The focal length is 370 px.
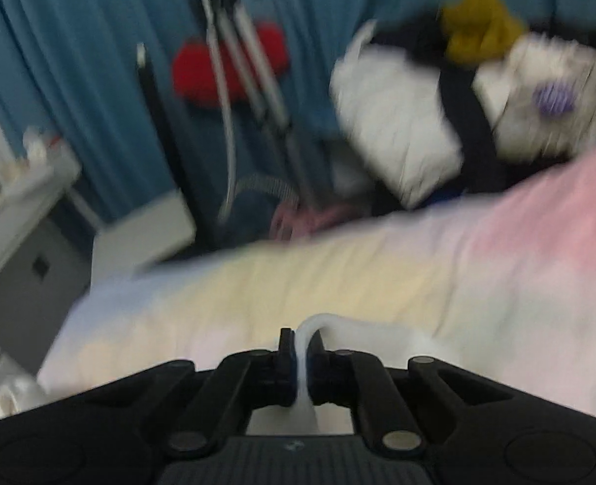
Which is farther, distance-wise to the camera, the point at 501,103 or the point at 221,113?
the point at 221,113

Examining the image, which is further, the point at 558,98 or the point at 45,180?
the point at 45,180

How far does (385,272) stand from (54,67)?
5.501 ft

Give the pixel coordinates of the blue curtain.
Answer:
(68, 41)

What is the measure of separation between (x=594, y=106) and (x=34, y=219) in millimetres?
1827

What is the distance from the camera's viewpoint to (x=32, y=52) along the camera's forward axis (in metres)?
1.199

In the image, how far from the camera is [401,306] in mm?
339

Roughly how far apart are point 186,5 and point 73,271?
1.439 m

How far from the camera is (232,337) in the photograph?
36.4cm

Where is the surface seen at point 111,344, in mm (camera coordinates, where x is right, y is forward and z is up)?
(-234, 407, -125)

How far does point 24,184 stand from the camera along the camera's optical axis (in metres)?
1.109

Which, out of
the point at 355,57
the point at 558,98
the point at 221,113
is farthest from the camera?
the point at 221,113

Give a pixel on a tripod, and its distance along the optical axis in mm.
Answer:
(240, 65), 1110 mm

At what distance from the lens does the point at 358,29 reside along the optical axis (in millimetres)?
1130

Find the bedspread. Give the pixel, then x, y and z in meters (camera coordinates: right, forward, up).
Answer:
[437, 277], at (0.137, 0.344, -0.034)

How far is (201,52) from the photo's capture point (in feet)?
3.633

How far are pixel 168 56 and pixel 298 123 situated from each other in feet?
1.911

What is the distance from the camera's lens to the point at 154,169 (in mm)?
1563

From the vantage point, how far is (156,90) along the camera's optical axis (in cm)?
88.4

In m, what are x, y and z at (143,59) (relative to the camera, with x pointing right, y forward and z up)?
(-0.418, 0.852, 0.498)
